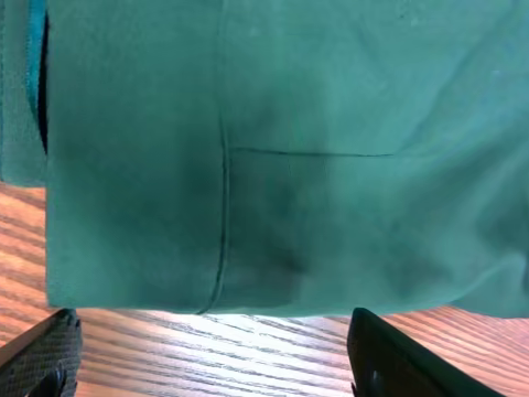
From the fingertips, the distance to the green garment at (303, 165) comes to 7.1 cm.
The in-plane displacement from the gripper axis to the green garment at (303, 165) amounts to 3.4 cm right and 2.3 cm up.
